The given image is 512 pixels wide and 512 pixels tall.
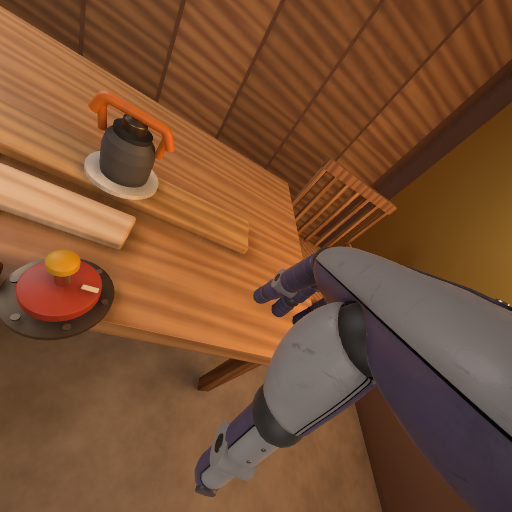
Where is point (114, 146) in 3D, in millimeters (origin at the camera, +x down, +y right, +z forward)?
(-265, -342, 550)

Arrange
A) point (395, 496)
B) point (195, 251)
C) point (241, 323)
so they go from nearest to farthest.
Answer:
point (241, 323) → point (195, 251) → point (395, 496)

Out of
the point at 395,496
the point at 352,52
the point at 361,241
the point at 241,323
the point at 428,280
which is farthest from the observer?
the point at 361,241

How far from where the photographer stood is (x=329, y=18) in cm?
141.3

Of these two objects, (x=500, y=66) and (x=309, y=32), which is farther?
(x=500, y=66)

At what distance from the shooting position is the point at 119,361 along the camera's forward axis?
42.48 inches

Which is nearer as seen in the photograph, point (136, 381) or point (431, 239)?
point (136, 381)

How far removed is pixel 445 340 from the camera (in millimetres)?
50

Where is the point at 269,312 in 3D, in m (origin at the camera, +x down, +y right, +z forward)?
(0.178, 0.043, 0.716)

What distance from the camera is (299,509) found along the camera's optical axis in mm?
1129

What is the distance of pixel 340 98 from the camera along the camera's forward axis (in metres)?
1.724

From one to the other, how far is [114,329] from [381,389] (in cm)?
55.5

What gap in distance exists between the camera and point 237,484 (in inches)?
41.45

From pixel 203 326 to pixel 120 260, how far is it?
25.7 cm

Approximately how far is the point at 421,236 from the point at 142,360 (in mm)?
1988

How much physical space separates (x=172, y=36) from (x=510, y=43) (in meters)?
2.223

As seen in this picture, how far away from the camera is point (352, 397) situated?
0.246ft

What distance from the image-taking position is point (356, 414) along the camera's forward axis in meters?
1.669

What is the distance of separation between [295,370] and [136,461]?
1.254 m

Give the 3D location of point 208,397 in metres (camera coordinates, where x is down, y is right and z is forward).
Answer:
(0.745, -0.250, 1.198)

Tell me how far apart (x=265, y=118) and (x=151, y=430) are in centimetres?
210.8

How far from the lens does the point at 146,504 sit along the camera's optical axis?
34.14 inches

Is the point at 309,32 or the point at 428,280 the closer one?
the point at 428,280
